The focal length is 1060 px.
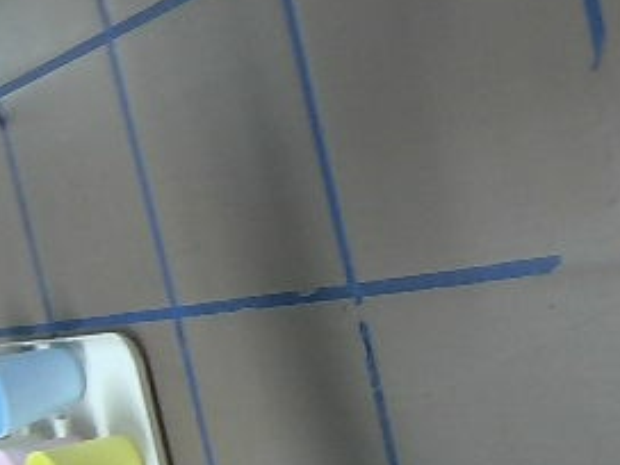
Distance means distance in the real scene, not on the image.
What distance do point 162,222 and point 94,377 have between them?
0.22 metres

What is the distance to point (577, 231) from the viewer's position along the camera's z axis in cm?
57.5

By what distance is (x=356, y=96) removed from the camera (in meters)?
0.70

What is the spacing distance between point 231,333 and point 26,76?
1.189ft

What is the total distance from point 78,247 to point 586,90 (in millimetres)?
609

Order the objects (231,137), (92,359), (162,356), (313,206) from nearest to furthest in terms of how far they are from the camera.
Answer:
(313,206)
(231,137)
(162,356)
(92,359)

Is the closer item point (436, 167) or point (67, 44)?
point (436, 167)

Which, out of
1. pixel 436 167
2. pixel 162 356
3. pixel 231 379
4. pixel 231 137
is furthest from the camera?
pixel 162 356

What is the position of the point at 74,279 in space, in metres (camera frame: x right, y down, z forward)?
(-0.222, 0.045, 1.054)

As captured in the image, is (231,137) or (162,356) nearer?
(231,137)

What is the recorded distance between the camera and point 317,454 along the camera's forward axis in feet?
2.63

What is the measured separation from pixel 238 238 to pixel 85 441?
36.8 cm

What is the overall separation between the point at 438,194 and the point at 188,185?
0.28 m

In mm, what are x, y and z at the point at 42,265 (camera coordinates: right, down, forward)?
(-262, 33, 1100)

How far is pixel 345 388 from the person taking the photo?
2.498 feet

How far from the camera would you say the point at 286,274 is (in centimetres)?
79.2

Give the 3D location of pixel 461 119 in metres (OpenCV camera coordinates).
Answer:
(0.090, -0.068, 0.628)

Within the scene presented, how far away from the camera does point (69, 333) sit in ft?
3.56

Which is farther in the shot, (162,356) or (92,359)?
(92,359)

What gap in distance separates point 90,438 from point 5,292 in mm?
201

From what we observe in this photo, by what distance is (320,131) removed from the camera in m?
0.73

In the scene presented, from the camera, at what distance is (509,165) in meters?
0.60

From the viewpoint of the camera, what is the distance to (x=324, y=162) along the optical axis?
0.73 meters
